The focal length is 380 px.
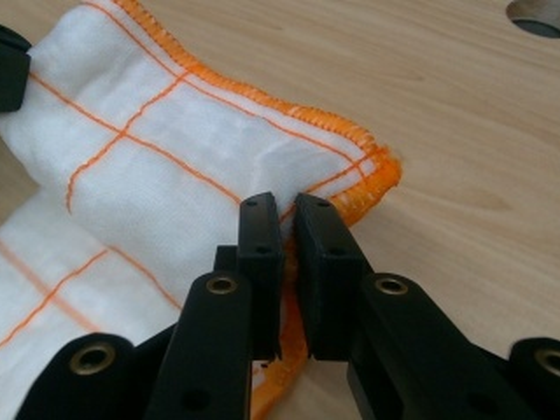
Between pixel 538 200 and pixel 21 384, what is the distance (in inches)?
9.02

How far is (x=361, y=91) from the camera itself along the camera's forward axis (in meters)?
0.225

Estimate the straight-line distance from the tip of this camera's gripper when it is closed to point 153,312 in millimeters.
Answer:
59

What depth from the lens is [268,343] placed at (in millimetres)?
76

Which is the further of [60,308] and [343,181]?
[60,308]

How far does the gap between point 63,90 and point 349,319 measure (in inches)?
4.39

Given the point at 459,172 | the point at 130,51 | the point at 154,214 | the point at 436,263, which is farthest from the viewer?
the point at 459,172

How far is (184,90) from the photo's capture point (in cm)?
13.1

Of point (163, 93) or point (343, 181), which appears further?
point (163, 93)

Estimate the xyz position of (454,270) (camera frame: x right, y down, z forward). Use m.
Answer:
(0.072, 0.025, 0.165)

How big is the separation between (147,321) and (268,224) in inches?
3.00

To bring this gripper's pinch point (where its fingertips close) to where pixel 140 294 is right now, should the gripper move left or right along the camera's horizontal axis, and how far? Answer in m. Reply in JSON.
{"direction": "left", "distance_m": 0.052}

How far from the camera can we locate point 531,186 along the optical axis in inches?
7.47

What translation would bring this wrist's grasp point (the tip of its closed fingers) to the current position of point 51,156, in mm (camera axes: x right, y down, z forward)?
(-72, -24, 2)

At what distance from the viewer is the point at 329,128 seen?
0.367ft

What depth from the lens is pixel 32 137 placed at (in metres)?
0.118

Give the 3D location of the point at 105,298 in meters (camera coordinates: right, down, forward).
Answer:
(-0.068, 0.035, 0.143)

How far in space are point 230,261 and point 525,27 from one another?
30.5 centimetres

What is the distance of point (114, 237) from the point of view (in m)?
0.121

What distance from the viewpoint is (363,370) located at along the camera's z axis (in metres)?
0.073

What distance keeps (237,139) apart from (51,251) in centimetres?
10.7

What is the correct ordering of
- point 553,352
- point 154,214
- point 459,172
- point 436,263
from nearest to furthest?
point 553,352 → point 154,214 → point 436,263 → point 459,172

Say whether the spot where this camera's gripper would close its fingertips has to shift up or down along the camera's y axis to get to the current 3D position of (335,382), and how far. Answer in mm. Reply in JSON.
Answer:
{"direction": "down", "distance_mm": 56}

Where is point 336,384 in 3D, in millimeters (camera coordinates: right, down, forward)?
(20, 63, 139)

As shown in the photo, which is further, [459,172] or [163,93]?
[459,172]

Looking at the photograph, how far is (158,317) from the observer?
133 mm

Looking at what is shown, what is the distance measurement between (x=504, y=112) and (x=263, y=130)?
0.539ft
